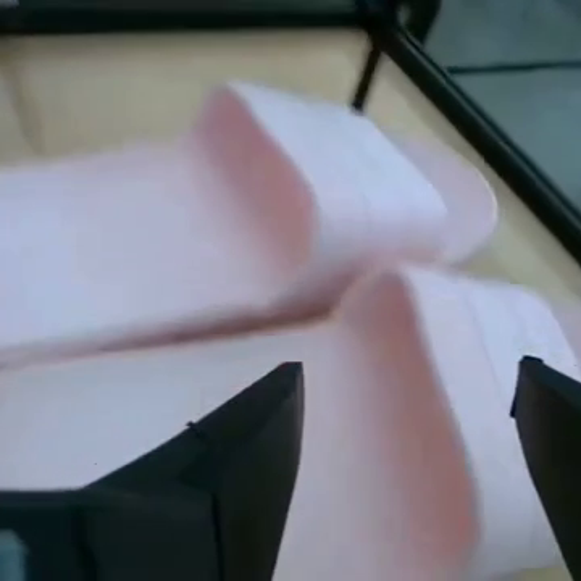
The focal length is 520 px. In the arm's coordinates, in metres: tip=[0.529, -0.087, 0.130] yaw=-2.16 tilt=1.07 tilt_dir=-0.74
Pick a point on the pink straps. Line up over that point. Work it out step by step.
Pink straps: at (323, 226)
Spot straight below the gripper: (343, 473)
Offset right in the image ≈ -0.015 m
Offset up in the image ≈ 0.072 m
Image right, in the arm's axes = (cos(yaw), sin(yaw)) = (cos(-2.16), sin(-2.16)) = (-0.556, -0.831)
Image up, in the arm's axes = (-sin(yaw), cos(yaw)) = (0.831, -0.556)
Move = offset right × image right + offset up × image up = -0.015 × (-0.556, -0.831) + 0.072 × (0.831, -0.556) = (0.068, -0.028) m
Target = tip + move = (0.529, -0.087) + (0.068, -0.028) = (0.597, -0.115) m
Length of the move = √(0.068² + (-0.028)²) = 0.074 m
Already lined up (within 0.02 m)? 0.074 ≥ 0.02, so no
